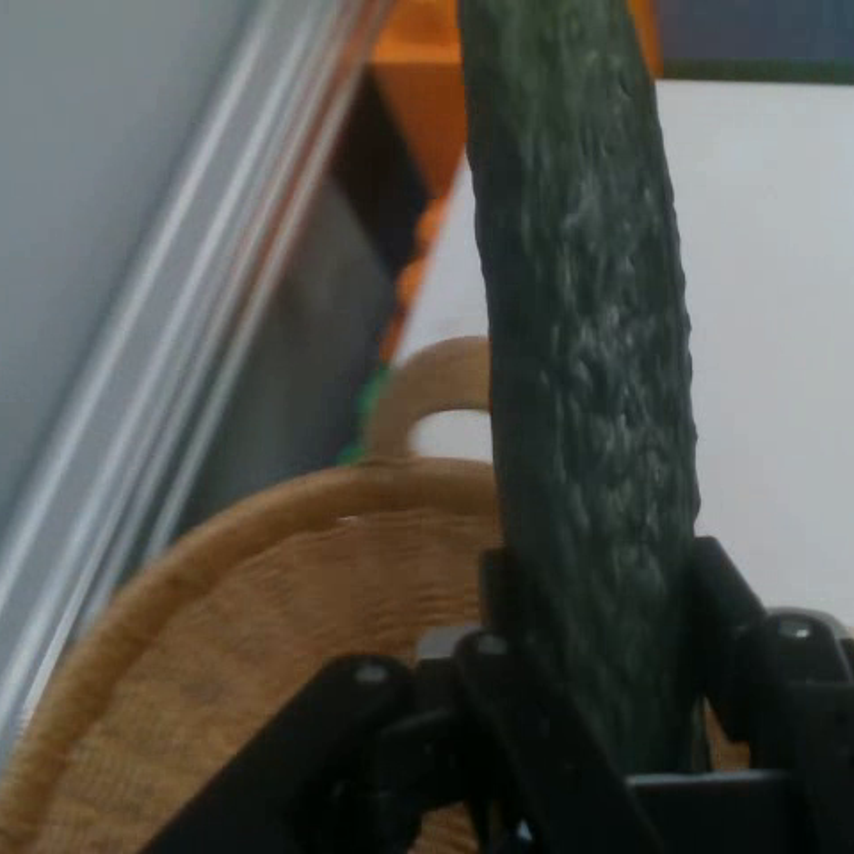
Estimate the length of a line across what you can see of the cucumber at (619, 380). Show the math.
Physical span ≈ 3.2 cm
Endpoints: (492, 392), (691, 374)
Span in the image = √((691 - 492)² + (392 - 374)²) = 200 px
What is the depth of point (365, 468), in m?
0.362
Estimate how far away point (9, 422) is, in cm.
55.9
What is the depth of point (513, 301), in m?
0.157
